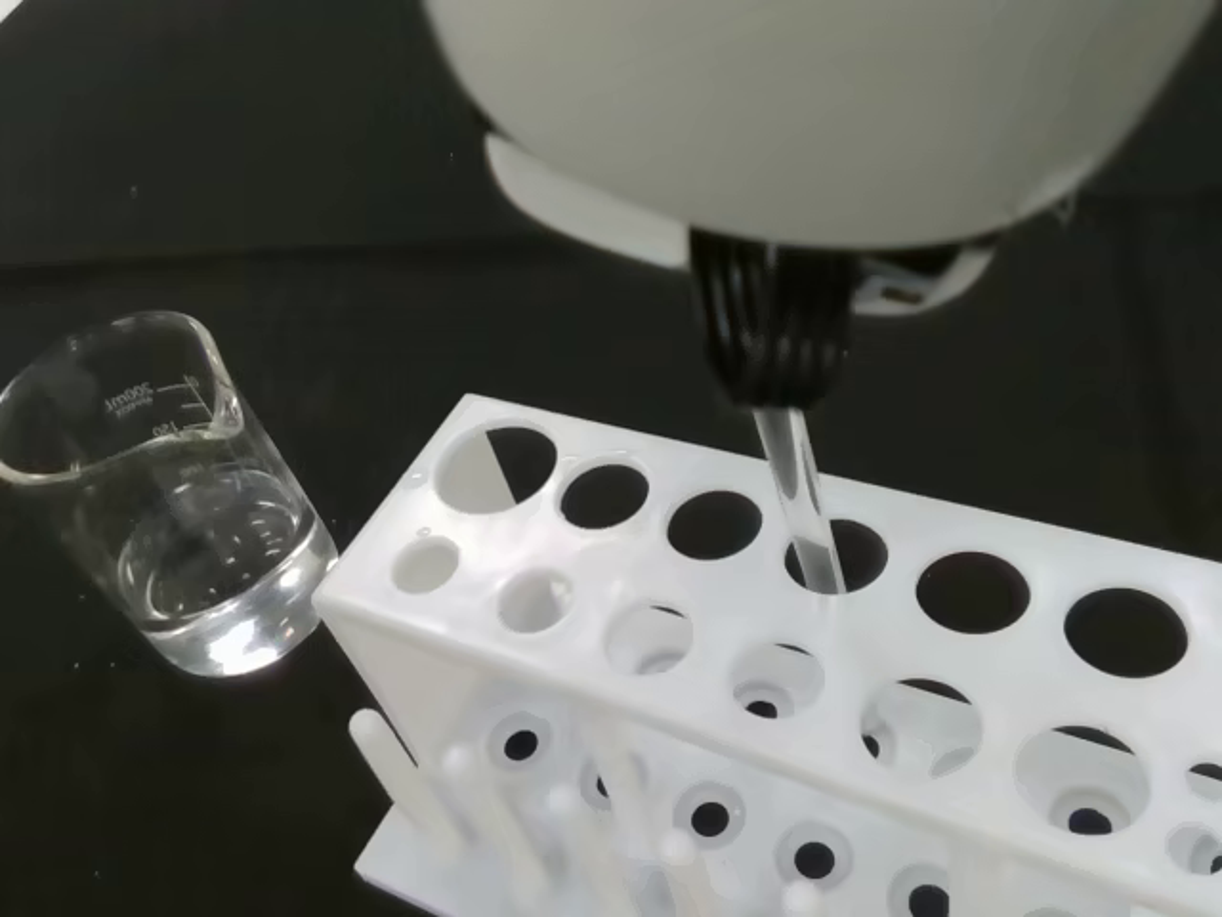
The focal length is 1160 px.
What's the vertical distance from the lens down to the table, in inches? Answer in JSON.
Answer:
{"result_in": 11.4}
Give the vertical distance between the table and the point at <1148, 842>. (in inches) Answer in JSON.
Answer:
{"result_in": 3.6}
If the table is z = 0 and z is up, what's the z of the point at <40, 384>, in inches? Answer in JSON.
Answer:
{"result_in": 3.6}
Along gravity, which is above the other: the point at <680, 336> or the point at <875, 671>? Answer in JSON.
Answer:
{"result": "point at <875, 671>"}
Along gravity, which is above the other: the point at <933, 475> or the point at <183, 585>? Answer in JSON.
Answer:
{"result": "point at <183, 585>"}
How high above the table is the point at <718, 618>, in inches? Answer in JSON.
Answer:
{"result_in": 3.5}
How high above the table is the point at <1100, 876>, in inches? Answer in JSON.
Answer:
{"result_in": 3.5}
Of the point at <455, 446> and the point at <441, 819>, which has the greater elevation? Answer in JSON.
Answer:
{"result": "point at <455, 446>"}
